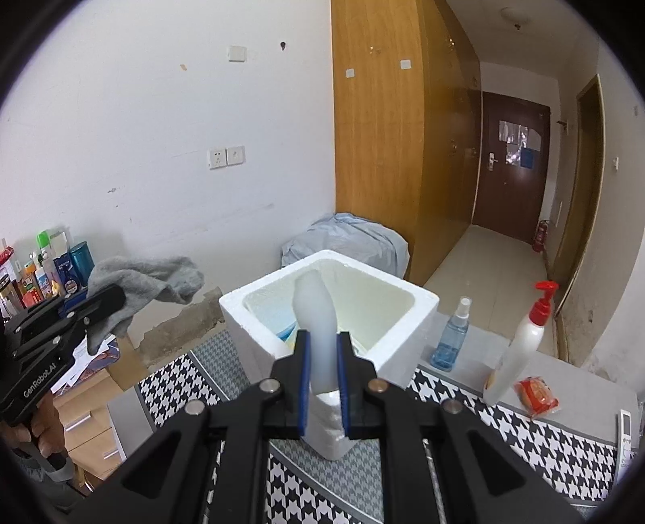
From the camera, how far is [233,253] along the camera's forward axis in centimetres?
117.7

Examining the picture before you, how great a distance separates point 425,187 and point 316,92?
0.846m

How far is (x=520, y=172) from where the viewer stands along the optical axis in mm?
2334

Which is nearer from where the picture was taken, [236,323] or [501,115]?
[236,323]

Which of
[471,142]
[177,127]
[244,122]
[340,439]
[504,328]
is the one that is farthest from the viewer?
[471,142]

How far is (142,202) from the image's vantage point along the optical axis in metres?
0.747

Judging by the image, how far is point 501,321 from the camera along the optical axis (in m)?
1.446

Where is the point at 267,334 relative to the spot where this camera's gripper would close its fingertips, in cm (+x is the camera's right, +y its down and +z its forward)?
(-4.9, 1.6, 8.1)

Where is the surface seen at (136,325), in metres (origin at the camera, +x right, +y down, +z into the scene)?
(-0.848, 0.235, 0.876)

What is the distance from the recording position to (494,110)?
7.139 ft

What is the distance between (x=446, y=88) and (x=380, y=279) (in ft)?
5.586

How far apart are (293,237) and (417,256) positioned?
31.11 inches

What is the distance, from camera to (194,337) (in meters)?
1.137

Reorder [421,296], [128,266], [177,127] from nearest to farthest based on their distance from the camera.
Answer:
[128,266] < [421,296] < [177,127]

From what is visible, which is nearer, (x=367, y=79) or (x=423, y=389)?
(x=423, y=389)

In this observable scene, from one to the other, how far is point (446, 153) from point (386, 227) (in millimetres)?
752

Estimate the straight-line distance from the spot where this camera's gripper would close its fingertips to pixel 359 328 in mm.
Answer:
221

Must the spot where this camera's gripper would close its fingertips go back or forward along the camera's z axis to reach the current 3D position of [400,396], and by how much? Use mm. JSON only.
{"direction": "back", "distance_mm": 58}

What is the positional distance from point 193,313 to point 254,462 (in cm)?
122.8

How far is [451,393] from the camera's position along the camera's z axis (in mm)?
303

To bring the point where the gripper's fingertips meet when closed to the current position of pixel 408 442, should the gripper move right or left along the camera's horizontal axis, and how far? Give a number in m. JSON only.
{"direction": "right", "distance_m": 0.021}

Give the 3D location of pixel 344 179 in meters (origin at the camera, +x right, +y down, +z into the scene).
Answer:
(0.142, -0.611, 1.503)

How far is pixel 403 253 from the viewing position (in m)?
1.341

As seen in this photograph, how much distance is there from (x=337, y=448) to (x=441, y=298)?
176.2 centimetres

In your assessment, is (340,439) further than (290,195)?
No

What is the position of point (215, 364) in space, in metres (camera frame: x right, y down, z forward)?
(-0.180, 0.152, 0.370)

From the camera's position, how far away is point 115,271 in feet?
0.465
